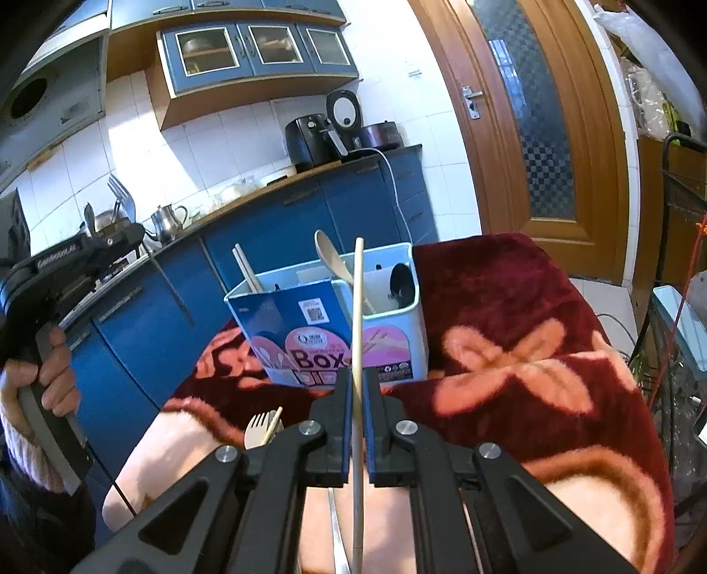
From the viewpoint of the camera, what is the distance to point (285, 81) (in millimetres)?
940

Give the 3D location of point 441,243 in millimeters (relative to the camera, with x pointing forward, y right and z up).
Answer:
(491, 167, 121)

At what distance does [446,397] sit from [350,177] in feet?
3.27

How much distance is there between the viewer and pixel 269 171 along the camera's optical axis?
1252 mm

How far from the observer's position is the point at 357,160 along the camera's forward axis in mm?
990

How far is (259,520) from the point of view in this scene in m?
0.04

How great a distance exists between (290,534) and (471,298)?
328 millimetres

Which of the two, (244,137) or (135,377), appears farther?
(244,137)

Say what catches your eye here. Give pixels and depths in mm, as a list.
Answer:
- dark spoon [401,283]: 252 mm
- wooden chopstick [358,318]: 128 mm
- fork [259,431]: 237 mm
- wooden spoon [332,256]: 250 mm
- blue utensil box [336,336]: 230 mm

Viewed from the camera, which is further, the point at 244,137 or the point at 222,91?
the point at 244,137

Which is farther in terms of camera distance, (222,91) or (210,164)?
(210,164)

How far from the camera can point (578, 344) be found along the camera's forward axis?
0.21m

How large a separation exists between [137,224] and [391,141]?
1381mm

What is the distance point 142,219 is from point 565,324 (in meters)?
1.35

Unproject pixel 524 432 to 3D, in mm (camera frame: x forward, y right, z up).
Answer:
(158, 127, -94)

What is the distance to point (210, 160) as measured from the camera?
40.03 inches

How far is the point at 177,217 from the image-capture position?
90.3 cm

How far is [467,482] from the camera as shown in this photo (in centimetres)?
6.2
